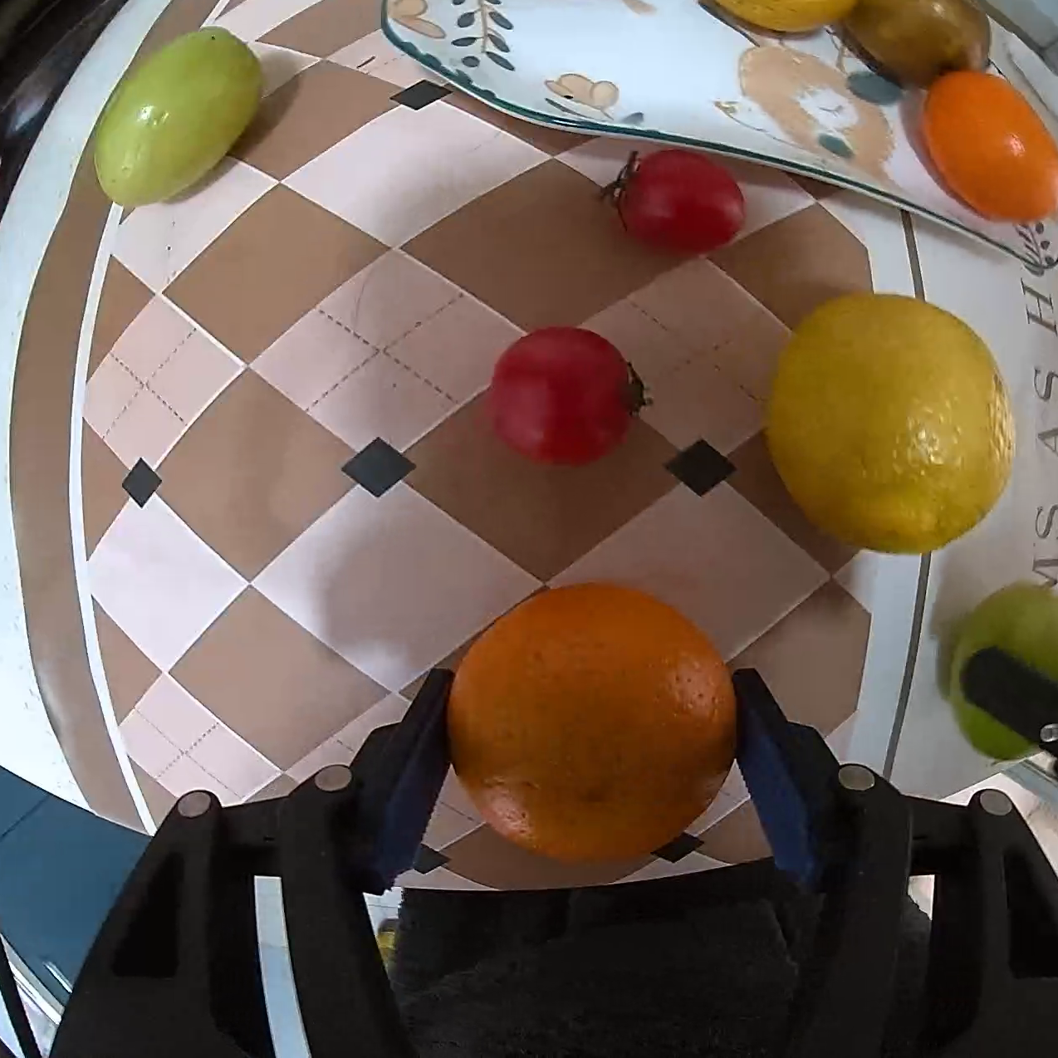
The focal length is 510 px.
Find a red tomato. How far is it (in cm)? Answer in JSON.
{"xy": [562, 393], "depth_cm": 10.0}
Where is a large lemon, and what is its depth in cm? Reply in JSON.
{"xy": [890, 422], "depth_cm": 8.1}
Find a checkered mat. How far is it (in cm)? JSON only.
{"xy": [321, 310], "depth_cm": 11.2}
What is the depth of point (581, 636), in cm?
9.1
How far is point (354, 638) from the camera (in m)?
0.124
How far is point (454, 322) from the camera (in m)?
0.118
